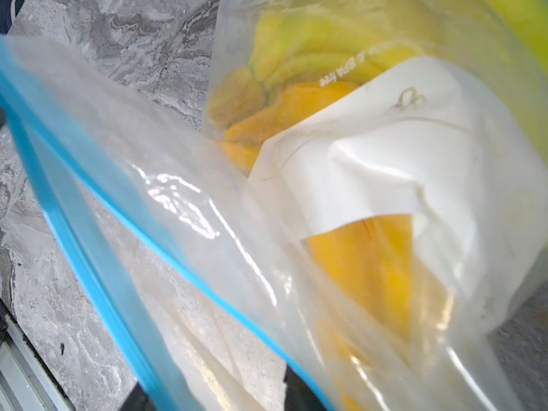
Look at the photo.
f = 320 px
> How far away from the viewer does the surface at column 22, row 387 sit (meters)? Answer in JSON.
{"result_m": 0.268}
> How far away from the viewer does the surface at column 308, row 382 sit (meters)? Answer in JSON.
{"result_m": 0.087}
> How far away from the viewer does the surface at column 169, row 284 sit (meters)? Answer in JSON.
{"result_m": 0.251}
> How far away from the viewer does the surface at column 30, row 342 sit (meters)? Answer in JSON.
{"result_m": 0.282}
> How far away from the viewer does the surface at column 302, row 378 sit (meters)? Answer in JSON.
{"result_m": 0.089}
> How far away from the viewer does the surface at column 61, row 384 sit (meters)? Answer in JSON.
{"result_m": 0.257}
